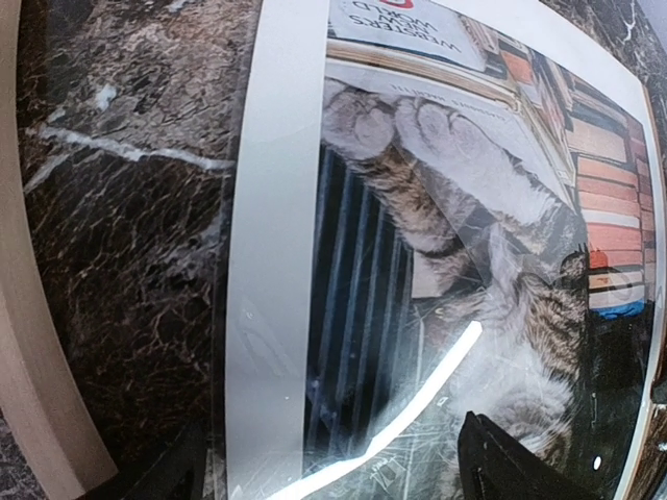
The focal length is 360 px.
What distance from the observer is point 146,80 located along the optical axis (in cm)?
9.8

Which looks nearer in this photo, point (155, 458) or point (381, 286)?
point (155, 458)

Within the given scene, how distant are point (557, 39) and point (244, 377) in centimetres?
24.2

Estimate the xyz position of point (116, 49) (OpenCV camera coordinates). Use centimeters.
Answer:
(-7.2, -7.0, 9.5)

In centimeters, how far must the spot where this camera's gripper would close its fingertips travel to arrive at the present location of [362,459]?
3.1

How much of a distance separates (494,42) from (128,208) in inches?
6.81

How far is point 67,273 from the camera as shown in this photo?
0.090m

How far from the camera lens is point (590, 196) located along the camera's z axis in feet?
0.503

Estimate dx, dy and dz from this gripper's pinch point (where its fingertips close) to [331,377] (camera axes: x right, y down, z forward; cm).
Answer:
(0.0, -1.3, 1.9)

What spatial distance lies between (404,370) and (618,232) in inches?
6.35

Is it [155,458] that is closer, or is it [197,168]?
[155,458]

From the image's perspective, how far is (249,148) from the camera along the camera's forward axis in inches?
4.21

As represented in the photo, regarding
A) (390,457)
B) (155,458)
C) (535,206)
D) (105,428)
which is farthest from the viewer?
(535,206)

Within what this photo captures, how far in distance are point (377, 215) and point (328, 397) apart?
0.204ft

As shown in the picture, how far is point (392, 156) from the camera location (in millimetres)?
120

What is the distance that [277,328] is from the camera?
0.352 feet

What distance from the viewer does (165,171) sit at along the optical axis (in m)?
0.100

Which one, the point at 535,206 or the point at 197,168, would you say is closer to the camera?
the point at 197,168

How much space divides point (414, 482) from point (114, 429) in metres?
0.112

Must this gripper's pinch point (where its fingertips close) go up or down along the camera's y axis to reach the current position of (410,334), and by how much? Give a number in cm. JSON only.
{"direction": "up", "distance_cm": 2.5}

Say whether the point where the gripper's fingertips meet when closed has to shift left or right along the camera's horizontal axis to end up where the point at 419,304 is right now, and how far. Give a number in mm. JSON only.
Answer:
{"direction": "right", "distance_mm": 30}

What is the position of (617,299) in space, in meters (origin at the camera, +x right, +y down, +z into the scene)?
(0.172, 0.028, 0.159)

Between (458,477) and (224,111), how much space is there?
0.167 m

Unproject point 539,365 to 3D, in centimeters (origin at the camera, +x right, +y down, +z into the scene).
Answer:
(9.8, 5.2, 13.7)

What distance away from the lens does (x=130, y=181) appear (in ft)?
0.317

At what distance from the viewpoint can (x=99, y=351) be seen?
0.092 m

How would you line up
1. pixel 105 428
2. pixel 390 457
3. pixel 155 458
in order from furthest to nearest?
pixel 390 457, pixel 105 428, pixel 155 458
